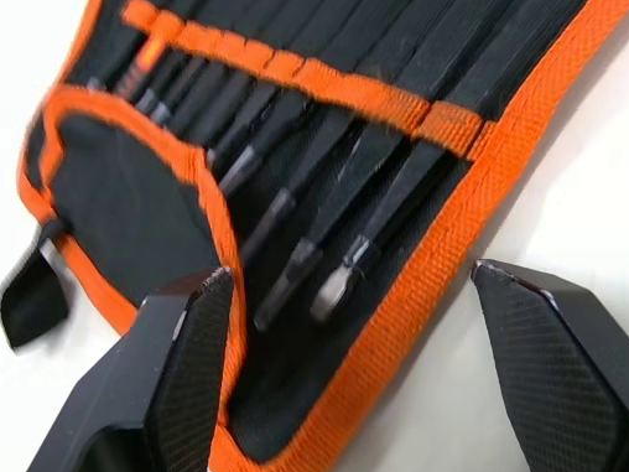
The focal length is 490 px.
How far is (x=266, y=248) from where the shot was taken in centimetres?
12.6

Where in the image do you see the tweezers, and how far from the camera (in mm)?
(322,242), 114 mm

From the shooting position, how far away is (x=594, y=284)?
0.091 metres

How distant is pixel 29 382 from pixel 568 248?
0.170 m

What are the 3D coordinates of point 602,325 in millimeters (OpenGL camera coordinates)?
(42, -13, -70)

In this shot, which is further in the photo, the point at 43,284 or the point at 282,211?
the point at 43,284

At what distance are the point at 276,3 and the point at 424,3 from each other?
0.175 feet

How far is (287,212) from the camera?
0.412ft

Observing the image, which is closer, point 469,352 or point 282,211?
point 469,352

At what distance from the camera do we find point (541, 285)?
8.1 centimetres

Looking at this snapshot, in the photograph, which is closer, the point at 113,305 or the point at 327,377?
the point at 327,377

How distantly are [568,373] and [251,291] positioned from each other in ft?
0.247

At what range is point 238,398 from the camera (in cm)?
11.3

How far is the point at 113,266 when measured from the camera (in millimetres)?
171

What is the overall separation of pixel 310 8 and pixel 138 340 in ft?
0.380

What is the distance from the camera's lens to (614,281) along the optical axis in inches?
3.52

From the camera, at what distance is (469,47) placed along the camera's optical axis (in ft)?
0.364

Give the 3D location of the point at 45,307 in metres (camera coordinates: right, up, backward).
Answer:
(-0.094, -0.025, -0.168)
